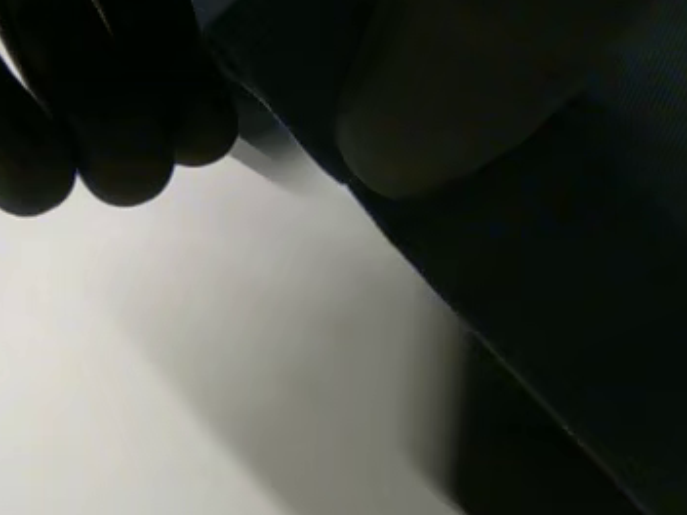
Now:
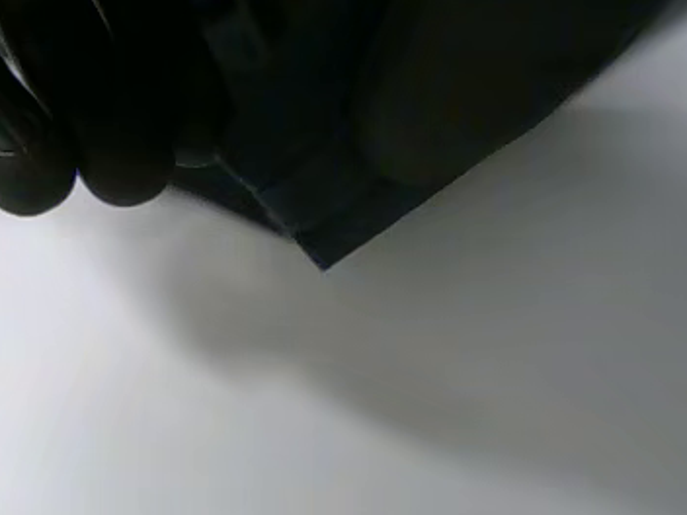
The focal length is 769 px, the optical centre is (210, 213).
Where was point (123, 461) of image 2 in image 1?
[101, 303]
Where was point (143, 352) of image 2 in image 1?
[128, 245]
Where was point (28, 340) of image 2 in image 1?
[59, 223]
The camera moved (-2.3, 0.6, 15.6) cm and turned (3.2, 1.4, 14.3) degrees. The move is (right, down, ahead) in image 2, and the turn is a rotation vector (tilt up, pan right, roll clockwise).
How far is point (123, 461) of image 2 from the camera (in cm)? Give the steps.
Match in image 1: (101, 303)
Lens distortion: small
Without the rotation = (101, 303) rotated by (-3.2, -1.4, -14.3) degrees = (112, 374)
Disparity in y = 374 - 461 = -87 px
Pixels from centre = 374 - 213 = 161 px
Depth = (focal length × move down - pixels from centre × move ahead) / disparity = (769 × 0.6 - 161 × 15.6) / (-87) = (461.4 - 2511.6) / (-87) = -2050.2 / (-87) = 23.6 cm
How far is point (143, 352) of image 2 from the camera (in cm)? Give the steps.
Match in image 1: (128, 245)
Lens distortion: small
Without the rotation = (128, 245) rotated by (-3.2, -1.4, -14.3) degrees = (125, 310)
Disparity in y = 310 - 352 = -42 px
Pixels from centre = 310 - 213 = 97 px
Depth = (focal length × move down - pixels from centre × move ahead) / disparity = (769 × 0.6 - 97 × 15.6) / (-42) = (461.4 - 1513.2) / (-42) = -1051.8 / (-42) = 25.0 cm
